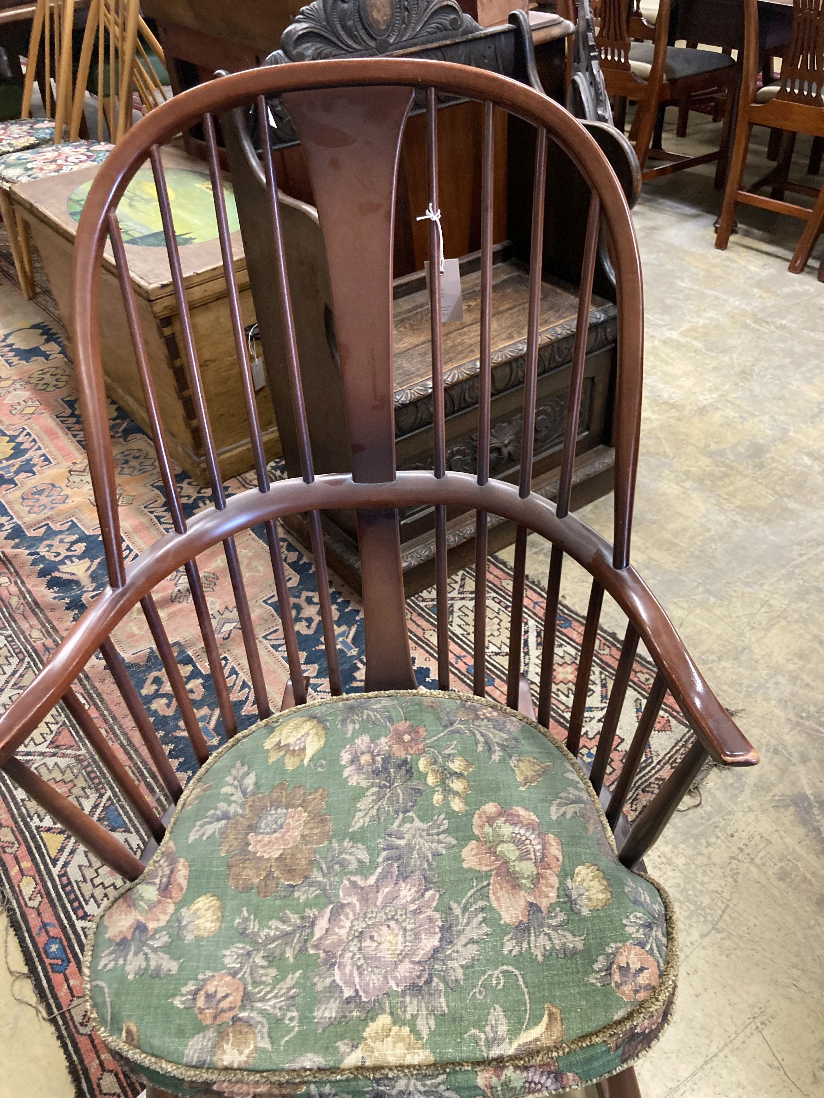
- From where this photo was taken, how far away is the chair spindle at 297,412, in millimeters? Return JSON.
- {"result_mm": 1050}
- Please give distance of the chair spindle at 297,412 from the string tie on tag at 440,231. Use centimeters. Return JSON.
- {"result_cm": 22.3}
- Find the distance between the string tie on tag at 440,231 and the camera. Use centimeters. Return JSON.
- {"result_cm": 98.9}
